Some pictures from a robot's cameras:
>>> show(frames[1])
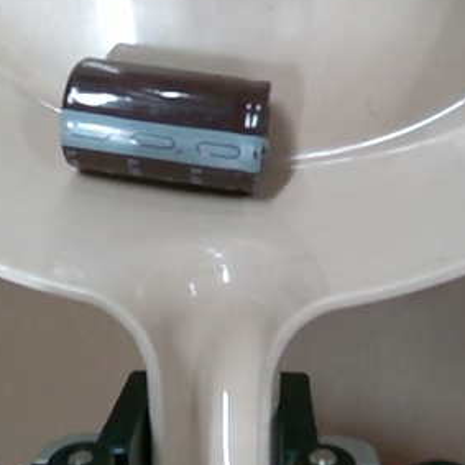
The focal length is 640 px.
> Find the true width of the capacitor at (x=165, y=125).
Somewhere near 2.8 cm.
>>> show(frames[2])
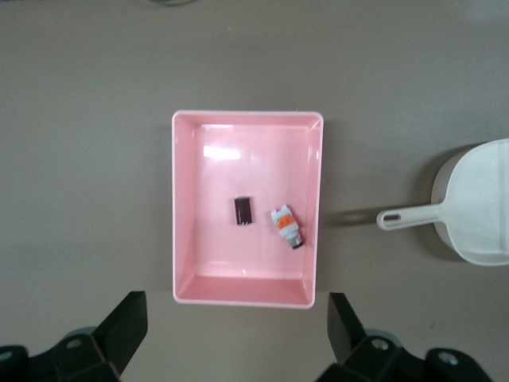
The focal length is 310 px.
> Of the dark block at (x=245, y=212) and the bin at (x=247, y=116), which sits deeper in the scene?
Looks like the dark block.
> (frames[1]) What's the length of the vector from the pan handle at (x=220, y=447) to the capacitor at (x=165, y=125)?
7.6 cm or so.
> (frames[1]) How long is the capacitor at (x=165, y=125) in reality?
Probably 5.1 cm.
